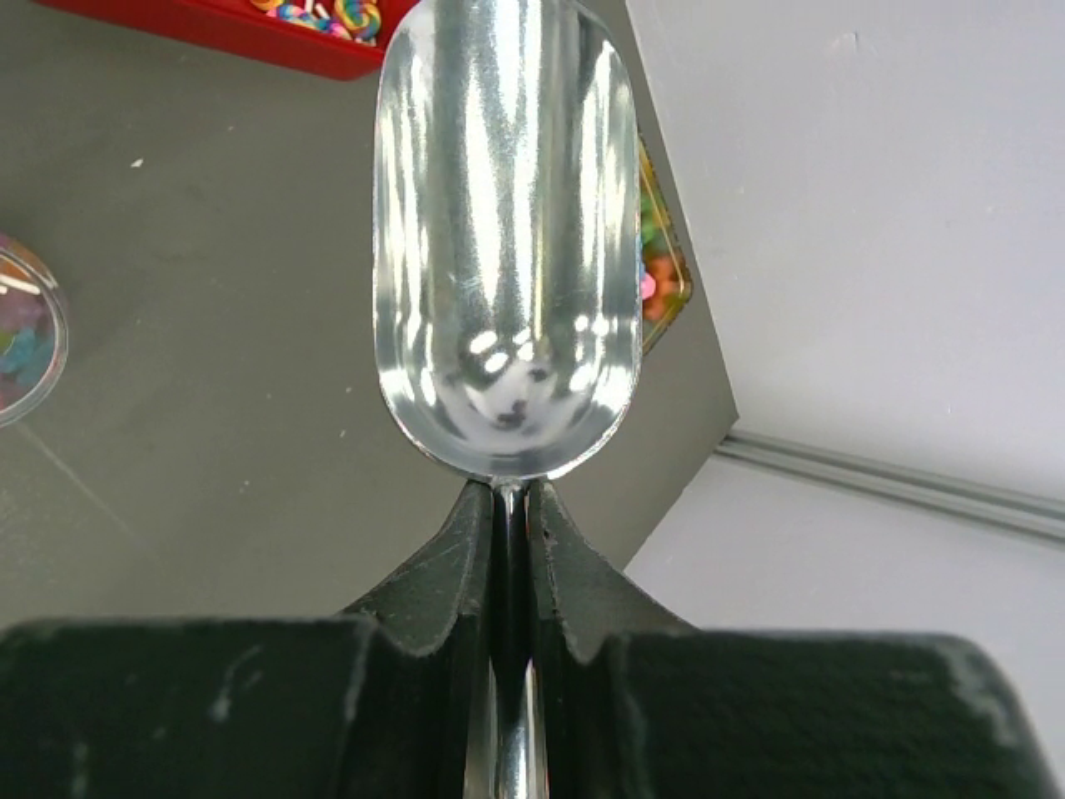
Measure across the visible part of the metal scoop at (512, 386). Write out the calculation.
True size: about 4.7 cm
Edges: (381, 386), (633, 386)
Size in pixels = 633 - 381 = 252 px
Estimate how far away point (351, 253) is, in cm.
40.8
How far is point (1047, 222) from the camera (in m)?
0.44
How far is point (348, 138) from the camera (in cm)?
39.4
